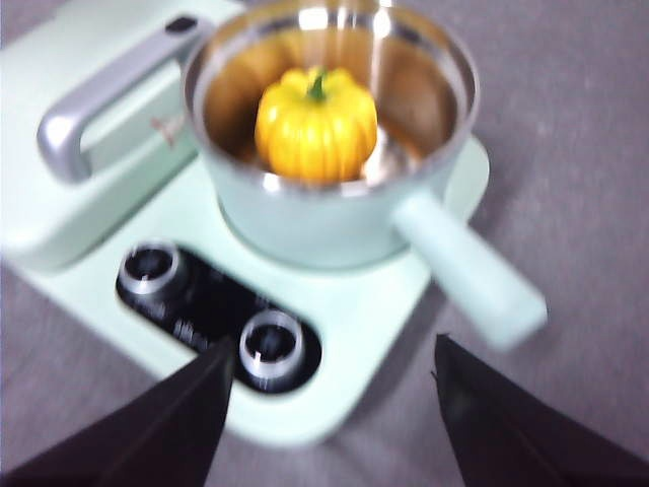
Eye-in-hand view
### Not the pixel distance, the real one: how far is point [546, 171] from point [453, 261]?
Around 9.1 inches.

### Say how much deeper point [546, 171] sits than point [237, 207].
About 5.7 inches further away.

### Does the camera see point [453, 261] from a shorter distance than point [255, 220]? Reply YES or NO.
YES

### What's the camera depth reading for point [310, 296]?
It's roughly 10.6 inches from the lens.

### i need the depth for point [515, 111]
The camera is 17.0 inches from point [515, 111].

### What is the depth value of point [3, 352]?
About 12.1 inches from the camera.

